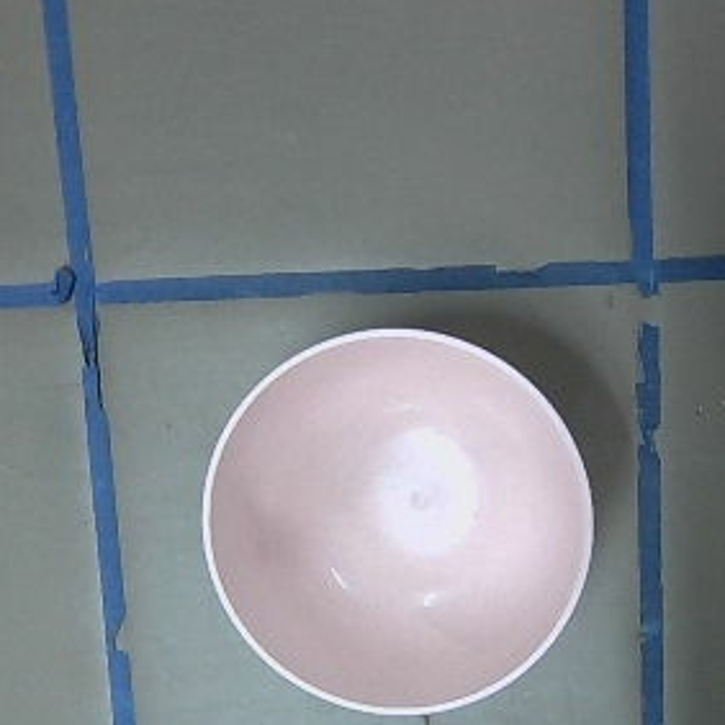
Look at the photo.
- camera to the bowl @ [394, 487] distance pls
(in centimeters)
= 51.3
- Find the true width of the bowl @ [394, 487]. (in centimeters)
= 15.4
